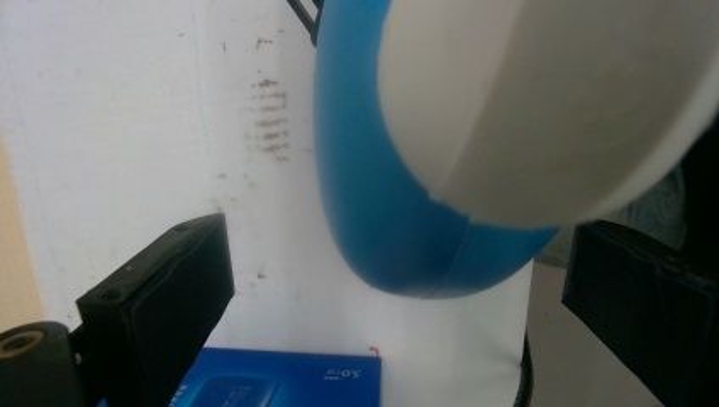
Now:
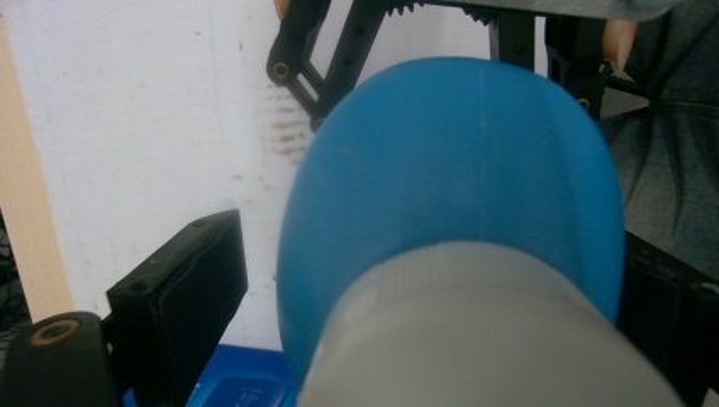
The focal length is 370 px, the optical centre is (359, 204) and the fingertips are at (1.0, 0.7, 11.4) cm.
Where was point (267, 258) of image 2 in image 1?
[252, 256]
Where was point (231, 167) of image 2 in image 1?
[214, 165]
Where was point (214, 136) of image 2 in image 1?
[197, 135]
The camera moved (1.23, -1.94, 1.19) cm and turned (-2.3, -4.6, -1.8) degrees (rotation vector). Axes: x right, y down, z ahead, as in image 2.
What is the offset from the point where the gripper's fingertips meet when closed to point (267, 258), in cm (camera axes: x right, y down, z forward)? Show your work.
Same point in image 1: (252, 256)
Lens distortion: small
Without the rotation = (252, 256) rotated by (2.3, 4.6, 1.8) degrees = (283, 237)
Disparity in y = 237 - 258 = -21 px
Pixels from centre = 237 - 204 = 33 px
Depth = (focal length * move down - pixels from centre * move ahead) / disparity = (370 * (-1.94) - 33 * 1.19) / (-21) = (-717.8 - 39.27) / (-21) = -757.07 / (-21) = 36.1 cm
Right of the camera ~ -9.1 cm
Down from the camera ~ 5.3 cm
From the fingertips = (right, down, depth) - fingertips = (-9.1, 5.3, 36.1) - (1.0, 0.7, 11.4) = (-10.1, 4.6, 24.7) cm
Is that point where the fingertips would close? no
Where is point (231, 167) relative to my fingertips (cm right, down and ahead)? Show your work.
Same point in image 1: (214, 165)
Lens distortion: small
Without the rotation = (214, 165) rotated by (2.3, 4.6, 1.8) degrees = (248, 147)
Disparity in y = 147 - 167 = -20 px
Pixels from centre = 147 - 204 = -57 px
Depth = (focal length * move down - pixels from centre * move ahead) / disparity = (370 * (-1.94) - (-57) * 1.19) / (-20) = (-717.8 - (-67.83)) / (-20) = -649.97 / (-20) = 32.5 cm
Right of the camera ~ -11.4 cm
Down from the camera ~ -3.3 cm
From the fingertips = (right, down, depth) - fingertips = (-11.4, -3.3, 32.5) - (1.0, 0.7, 11.4) = (-12.4, -4.0, 21.1) cm
Is that point where the fingertips would close? no
